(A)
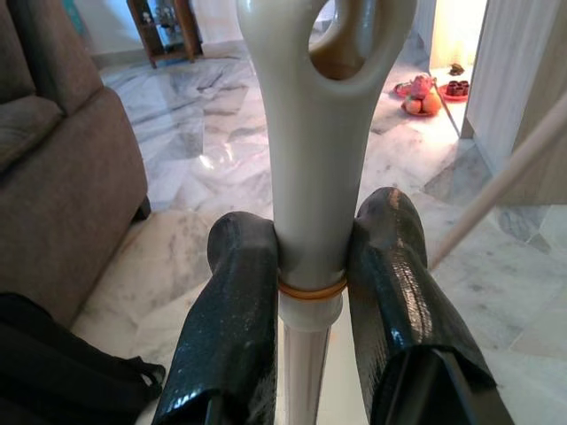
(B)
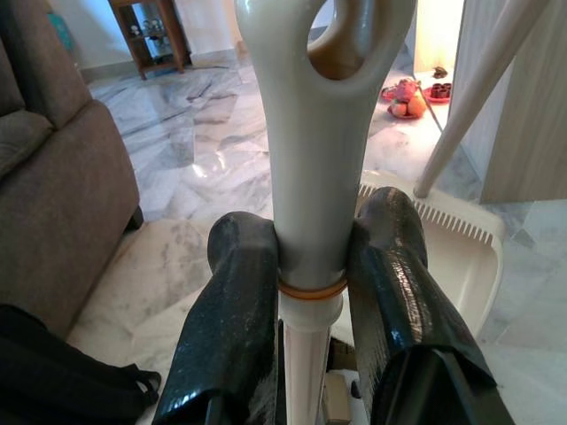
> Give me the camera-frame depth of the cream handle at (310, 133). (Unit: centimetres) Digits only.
6.8
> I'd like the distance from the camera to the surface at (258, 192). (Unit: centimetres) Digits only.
131.7
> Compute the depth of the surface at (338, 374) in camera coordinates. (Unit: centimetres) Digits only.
65.8
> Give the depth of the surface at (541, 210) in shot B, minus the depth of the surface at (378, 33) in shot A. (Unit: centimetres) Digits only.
95.7
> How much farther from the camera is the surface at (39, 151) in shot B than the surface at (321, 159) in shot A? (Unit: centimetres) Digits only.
75.8
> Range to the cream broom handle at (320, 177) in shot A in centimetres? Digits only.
7.5
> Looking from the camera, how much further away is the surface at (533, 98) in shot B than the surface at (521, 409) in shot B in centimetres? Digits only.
17.8
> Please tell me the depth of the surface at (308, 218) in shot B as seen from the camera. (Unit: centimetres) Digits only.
8.3
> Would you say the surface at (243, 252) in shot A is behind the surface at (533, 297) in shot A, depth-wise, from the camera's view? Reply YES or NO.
NO
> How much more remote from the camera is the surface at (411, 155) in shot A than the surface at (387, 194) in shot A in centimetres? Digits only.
120.5
